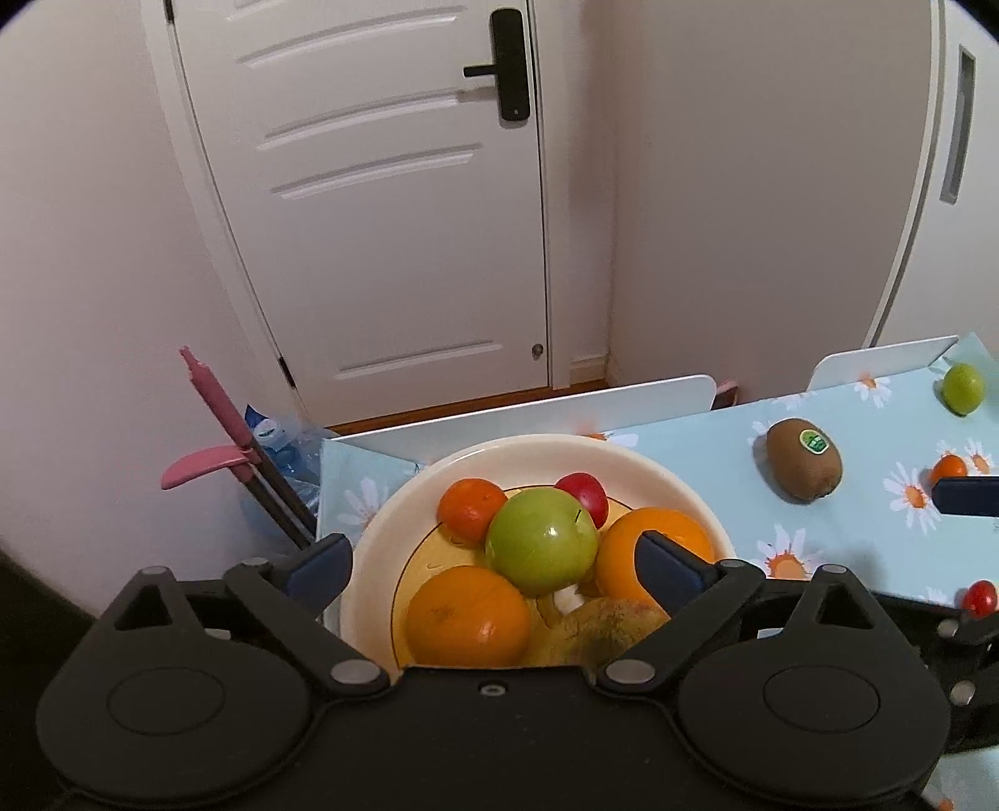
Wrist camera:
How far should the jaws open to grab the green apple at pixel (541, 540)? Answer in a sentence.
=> The green apple at pixel (541, 540) measures 52 mm across.
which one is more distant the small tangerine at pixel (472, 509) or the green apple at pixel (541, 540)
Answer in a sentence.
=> From the camera's viewpoint, the farther of the small tangerine at pixel (472, 509) and the green apple at pixel (541, 540) is the small tangerine.
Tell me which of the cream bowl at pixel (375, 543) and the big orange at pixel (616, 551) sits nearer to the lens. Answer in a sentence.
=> For the cream bowl at pixel (375, 543) versus the big orange at pixel (616, 551), closer to the camera is the big orange.
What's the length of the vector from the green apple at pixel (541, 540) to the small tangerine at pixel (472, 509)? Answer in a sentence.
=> Measured in 3D, the distance from the green apple at pixel (541, 540) to the small tangerine at pixel (472, 509) is 51 mm.
